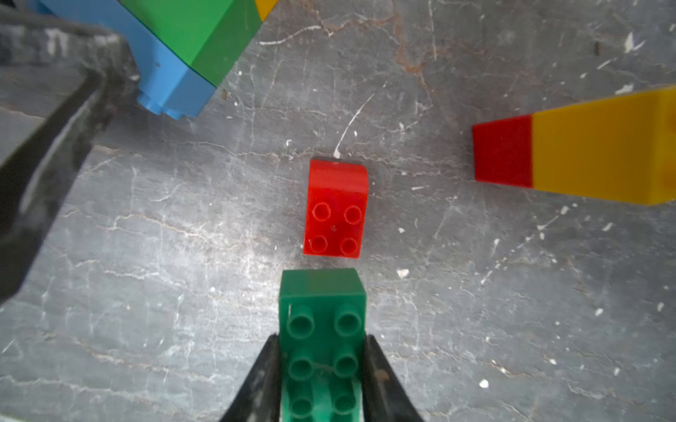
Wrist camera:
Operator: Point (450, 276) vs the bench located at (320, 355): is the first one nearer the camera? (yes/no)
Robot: I can't see the bench here.
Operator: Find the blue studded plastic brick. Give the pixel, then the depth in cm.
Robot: (165, 84), 9.6 centimeters
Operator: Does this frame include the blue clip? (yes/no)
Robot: No.
